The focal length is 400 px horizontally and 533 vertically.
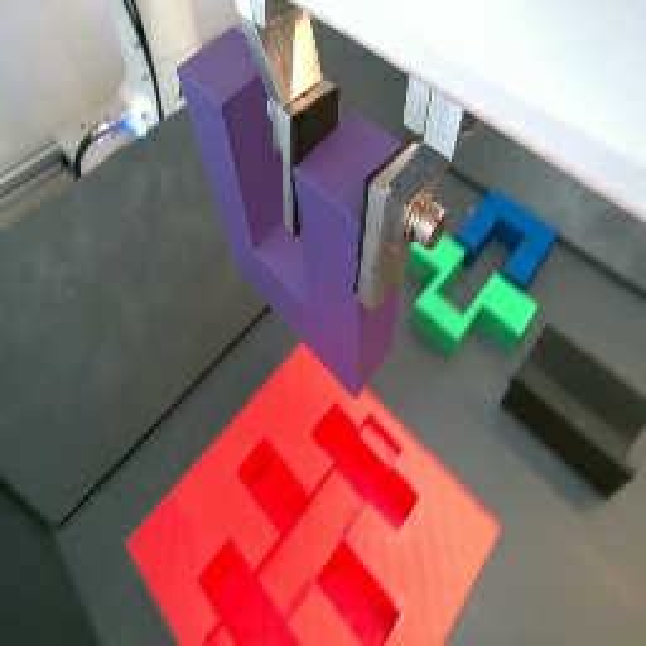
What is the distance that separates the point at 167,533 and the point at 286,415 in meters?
0.132

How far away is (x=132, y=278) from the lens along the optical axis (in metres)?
0.430

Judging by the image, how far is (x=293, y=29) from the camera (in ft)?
0.405

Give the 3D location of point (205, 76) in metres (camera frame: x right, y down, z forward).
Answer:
(-0.046, -0.078, 0.164)

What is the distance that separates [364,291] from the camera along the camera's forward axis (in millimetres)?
138

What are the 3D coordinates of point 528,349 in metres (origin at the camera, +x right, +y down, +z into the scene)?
(0.261, 0.022, 0.480)

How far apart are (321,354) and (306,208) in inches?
3.24

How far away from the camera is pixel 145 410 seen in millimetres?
441

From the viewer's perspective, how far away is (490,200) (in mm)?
559

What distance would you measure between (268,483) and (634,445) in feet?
1.284

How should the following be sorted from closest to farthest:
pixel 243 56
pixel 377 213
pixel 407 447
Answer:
pixel 377 213 → pixel 243 56 → pixel 407 447

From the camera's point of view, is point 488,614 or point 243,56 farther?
point 488,614

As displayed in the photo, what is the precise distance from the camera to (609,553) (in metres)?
0.373

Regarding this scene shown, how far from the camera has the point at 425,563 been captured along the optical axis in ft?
1.070

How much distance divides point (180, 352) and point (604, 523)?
465mm

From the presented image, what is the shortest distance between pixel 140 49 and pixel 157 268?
0.248 metres

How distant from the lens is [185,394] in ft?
1.538

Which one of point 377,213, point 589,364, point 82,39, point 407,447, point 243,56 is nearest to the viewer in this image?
point 377,213

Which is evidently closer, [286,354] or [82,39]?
[286,354]

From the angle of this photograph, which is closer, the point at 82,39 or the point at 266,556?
the point at 266,556

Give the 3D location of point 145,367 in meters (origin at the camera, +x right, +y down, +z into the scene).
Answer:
(-0.190, 0.035, 0.439)

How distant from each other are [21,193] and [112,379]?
464mm

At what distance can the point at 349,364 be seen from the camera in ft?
0.631
